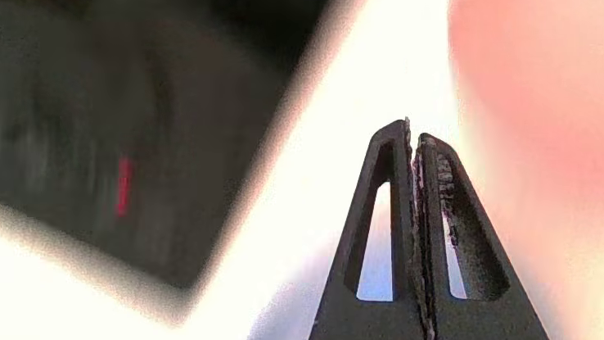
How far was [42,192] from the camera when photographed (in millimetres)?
357

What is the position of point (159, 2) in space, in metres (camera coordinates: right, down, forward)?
(-0.085, -0.102, 0.331)

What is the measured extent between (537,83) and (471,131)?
0.150ft

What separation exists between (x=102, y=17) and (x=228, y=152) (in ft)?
0.373

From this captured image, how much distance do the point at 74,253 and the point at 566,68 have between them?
12.71 inches

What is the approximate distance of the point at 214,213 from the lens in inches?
13.32

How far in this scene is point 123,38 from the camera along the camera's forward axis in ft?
1.112

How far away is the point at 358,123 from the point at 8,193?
231 mm

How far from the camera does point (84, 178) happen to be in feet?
1.158

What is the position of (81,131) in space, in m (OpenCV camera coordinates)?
(-0.138, -0.025, 0.352)

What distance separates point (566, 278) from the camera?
0.302 meters

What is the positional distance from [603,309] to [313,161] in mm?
197

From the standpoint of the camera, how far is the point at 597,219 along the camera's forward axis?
0.970 ft

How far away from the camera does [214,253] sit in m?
0.341

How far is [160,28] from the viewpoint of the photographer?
334 millimetres

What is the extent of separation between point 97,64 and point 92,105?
0.026m

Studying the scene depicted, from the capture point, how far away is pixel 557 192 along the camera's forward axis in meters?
0.297

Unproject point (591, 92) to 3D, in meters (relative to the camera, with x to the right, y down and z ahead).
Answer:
(0.166, -0.045, 0.288)
